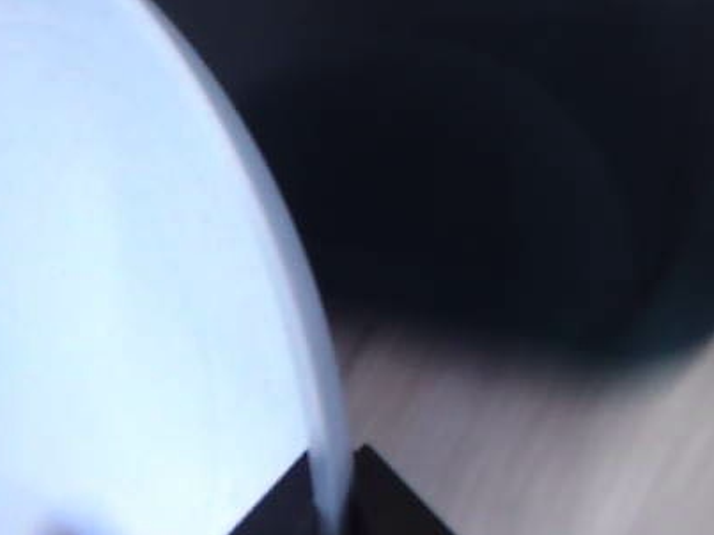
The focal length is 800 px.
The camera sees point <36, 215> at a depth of 16.6 cm.
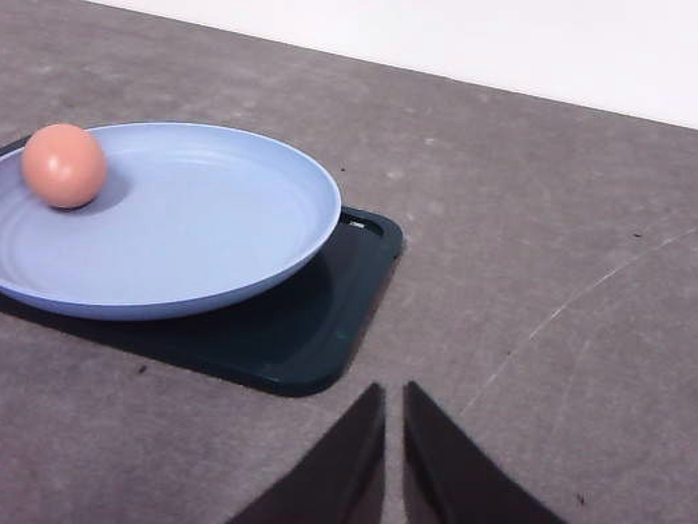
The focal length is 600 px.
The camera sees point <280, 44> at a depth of 72.8 cm.
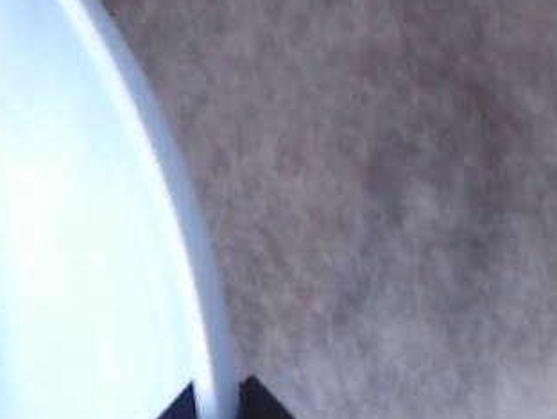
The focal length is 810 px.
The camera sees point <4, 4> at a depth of 13.8 cm.
